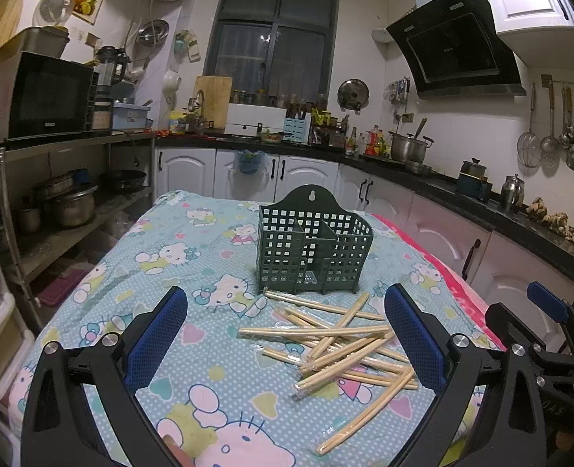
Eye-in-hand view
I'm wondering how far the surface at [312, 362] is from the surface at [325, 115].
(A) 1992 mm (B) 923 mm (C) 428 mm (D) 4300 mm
(A)
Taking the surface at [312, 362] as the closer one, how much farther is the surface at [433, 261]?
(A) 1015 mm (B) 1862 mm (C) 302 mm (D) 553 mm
(C)
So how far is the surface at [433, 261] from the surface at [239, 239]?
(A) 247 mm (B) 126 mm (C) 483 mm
(C)
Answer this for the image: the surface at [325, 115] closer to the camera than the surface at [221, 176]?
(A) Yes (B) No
(B)
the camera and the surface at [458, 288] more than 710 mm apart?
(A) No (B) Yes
(A)
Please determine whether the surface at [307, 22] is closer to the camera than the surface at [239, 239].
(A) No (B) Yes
(A)
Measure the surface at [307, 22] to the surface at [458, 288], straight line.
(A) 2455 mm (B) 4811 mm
(A)
